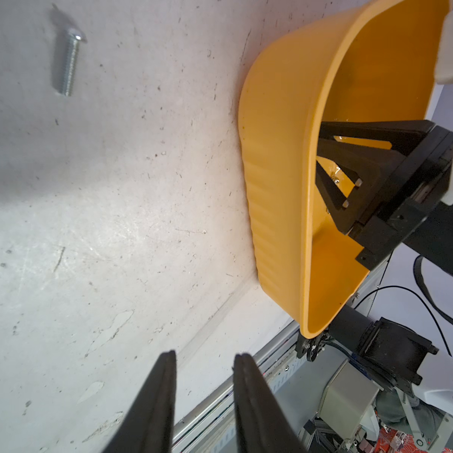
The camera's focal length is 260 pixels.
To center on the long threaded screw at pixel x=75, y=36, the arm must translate left.
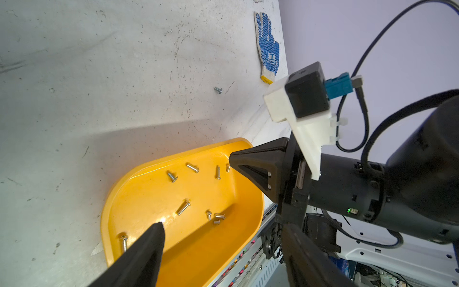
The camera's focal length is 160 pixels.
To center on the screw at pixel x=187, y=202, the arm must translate left.
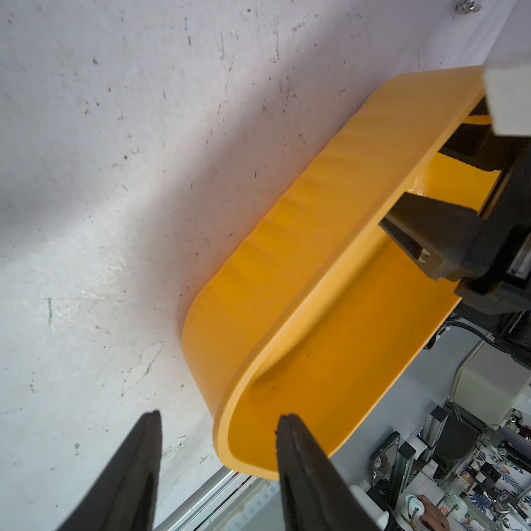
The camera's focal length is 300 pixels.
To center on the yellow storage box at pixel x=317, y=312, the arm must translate right.
